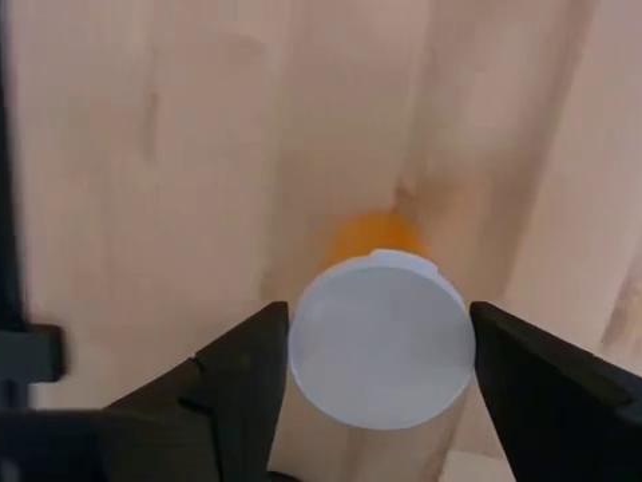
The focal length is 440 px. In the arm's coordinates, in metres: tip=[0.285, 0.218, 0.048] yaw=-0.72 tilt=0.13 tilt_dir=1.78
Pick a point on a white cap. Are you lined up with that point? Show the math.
White cap: at (380, 328)
Spot straight below the gripper: (384, 316)
Gap right in the picture ≈ -0.001 m
Gap up in the picture ≈ 0.002 m
Picture right, in the arm's axes = (cos(yaw), sin(yaw)) = (cos(-0.72), sin(-0.72)) = (0.752, -0.659)
Picture up, in the arm's axes = (-sin(yaw), cos(yaw)) = (0.659, 0.752)
Move = gap right · picture right + gap up · picture up = -0.001 · (0.752, -0.659) + 0.002 · (0.659, 0.752) = (0.001, 0.002) m
Goal = tip + move = (0.285, 0.218) + (0.001, 0.002) = (0.286, 0.220) m
Distance to move = √(0.001² + 0.002²) = 0.002 m
Lined up (within 0.02 m)? 0.002 < 0.02, so yes
